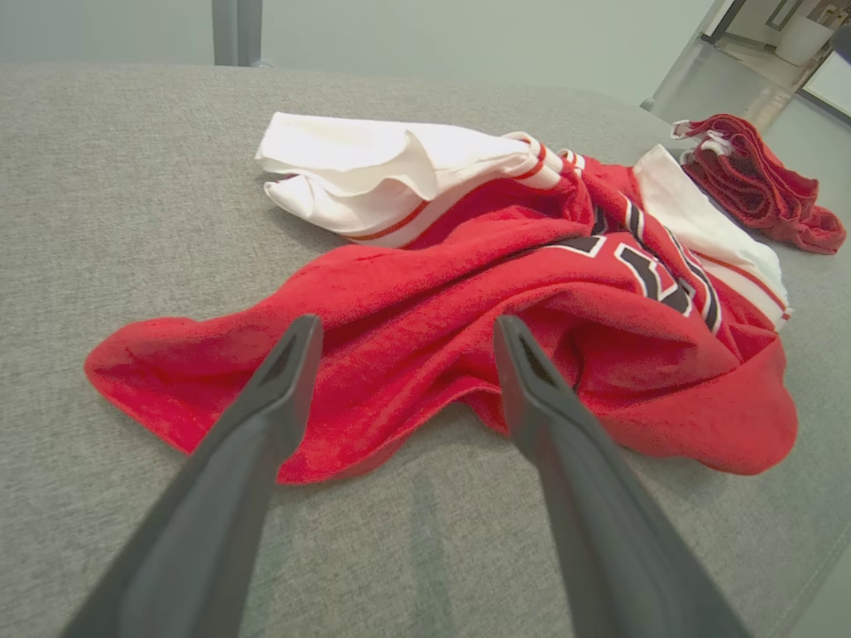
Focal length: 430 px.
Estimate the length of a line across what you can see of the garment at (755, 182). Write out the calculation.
Physical size ≈ 18.3 cm
Opposite edges: (684, 120), (835, 251)
Size in pixels = √((835 - 684)² + (251 - 120)²) = 200 px
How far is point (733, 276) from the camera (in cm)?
24.9
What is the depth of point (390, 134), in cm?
20.1
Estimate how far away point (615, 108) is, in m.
0.522
